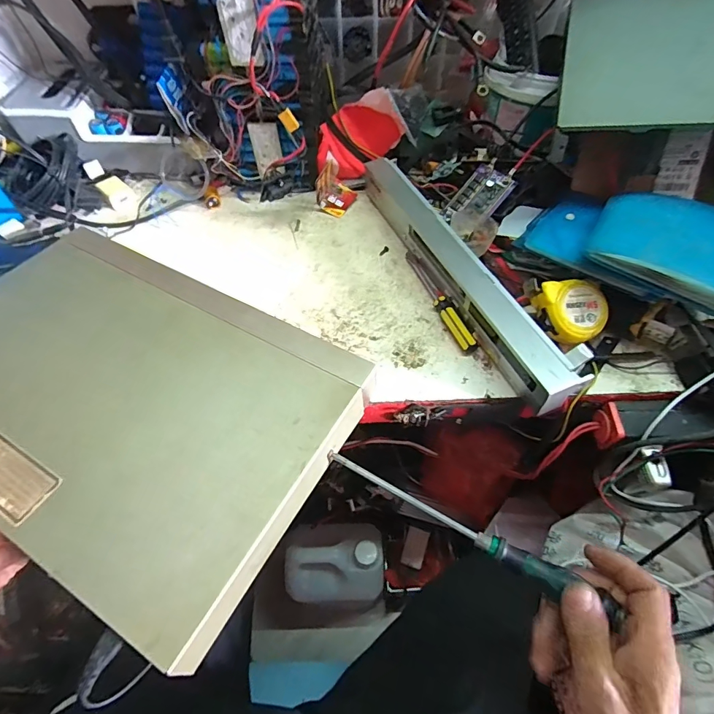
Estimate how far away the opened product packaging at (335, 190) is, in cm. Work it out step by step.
Edge pixels: (330, 154), (339, 217)
Real size across the view ≈ 9.2 cm
Size in pixels = √((339 - 330)² + (217 - 154)²) = 64 px
Focal length ≈ 420 px
Distance from the camera = focal length · real size / size in pixels = 420 · 9.2 / 64 = 60.4 cm
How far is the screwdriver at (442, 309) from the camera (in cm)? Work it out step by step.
Edge pixels: (406, 252), (474, 352)
Real size across the view ≈ 14.5 cm
Size in pixels = √((474 - 406)² + (352 - 252)²) = 121 px
Distance from the camera = focal length · real size / size in pixels = 420 · 14.5 / 121 = 50.3 cm
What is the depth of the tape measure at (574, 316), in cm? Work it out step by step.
Edge pixels: (530, 305), (608, 305)
Real size across the view ≈ 8.5 cm
Size in pixels = 608 - 530 = 78 px
Distance from the camera = focal length · real size / size in pixels = 420 · 8.5 / 78 = 45.8 cm
